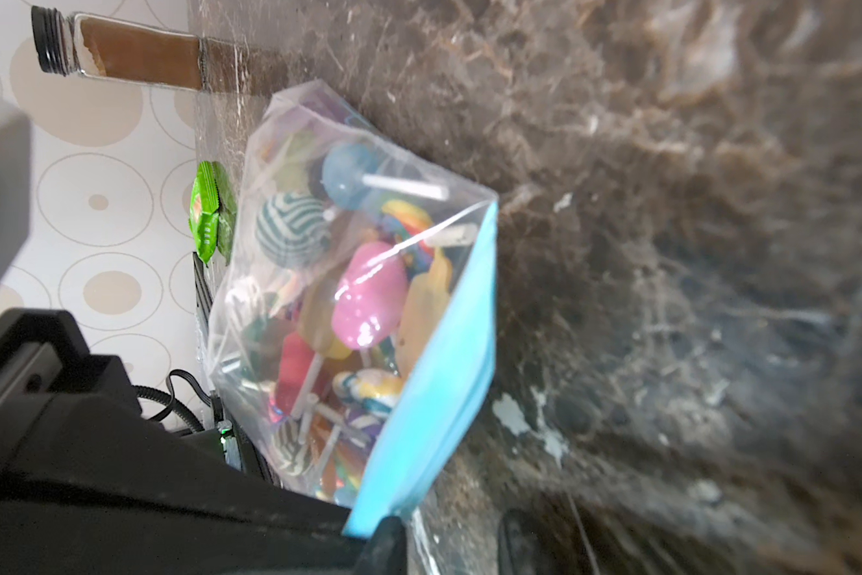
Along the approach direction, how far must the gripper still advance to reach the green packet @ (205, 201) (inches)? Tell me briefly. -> 12 inches or so.
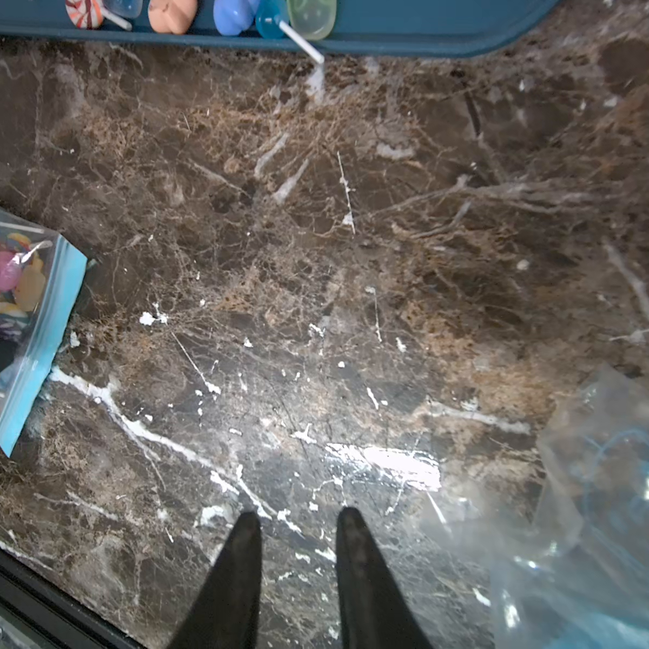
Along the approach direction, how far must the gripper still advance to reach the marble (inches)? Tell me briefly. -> 4 inches or so.
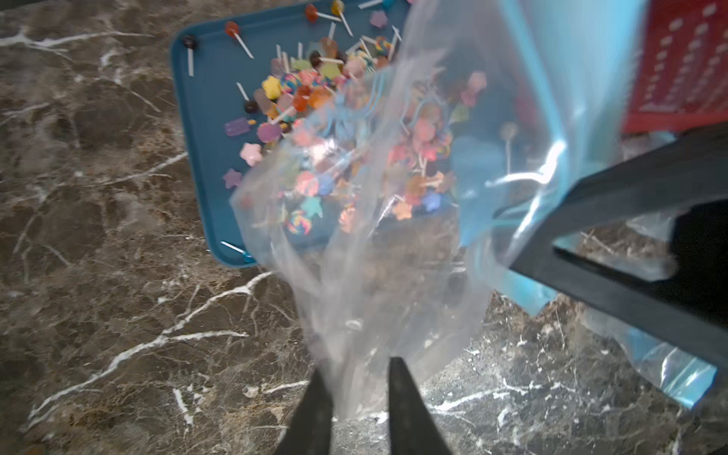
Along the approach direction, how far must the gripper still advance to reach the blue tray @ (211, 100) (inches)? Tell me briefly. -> 10 inches or so.
